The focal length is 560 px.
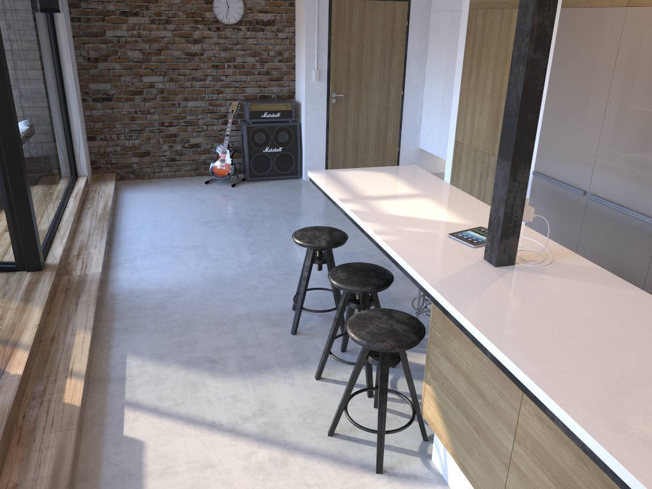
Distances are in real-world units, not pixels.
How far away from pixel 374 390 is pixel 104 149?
503 cm

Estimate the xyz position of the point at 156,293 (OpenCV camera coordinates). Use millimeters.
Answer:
(-1243, 298, 4135)

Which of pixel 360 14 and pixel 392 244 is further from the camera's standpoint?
pixel 360 14

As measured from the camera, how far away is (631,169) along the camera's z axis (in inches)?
136

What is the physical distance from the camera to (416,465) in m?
2.60

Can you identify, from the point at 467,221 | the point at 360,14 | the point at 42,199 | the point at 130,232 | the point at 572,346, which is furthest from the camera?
the point at 360,14

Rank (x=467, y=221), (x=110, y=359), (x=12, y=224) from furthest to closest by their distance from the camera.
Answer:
(x=12, y=224), (x=110, y=359), (x=467, y=221)

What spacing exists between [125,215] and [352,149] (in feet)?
9.51

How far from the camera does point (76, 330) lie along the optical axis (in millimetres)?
3445

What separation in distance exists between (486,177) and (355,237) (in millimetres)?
1284

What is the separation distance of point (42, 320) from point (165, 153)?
3889 mm

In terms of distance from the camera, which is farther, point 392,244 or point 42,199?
point 42,199

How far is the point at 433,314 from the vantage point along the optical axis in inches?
89.9

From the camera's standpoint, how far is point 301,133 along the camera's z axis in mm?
7013

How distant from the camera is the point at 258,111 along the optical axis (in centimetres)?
677

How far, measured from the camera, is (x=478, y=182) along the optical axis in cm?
510

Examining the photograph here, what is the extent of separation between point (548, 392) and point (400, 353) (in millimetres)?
978

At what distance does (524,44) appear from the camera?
2.12 m

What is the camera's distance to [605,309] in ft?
6.92

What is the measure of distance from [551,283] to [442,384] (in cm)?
62

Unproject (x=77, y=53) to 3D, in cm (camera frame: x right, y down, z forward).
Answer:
(-275, -222, 626)

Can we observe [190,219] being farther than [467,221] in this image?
Yes

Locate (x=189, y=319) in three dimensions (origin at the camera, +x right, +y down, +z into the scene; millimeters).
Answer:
(-920, 445, 3801)
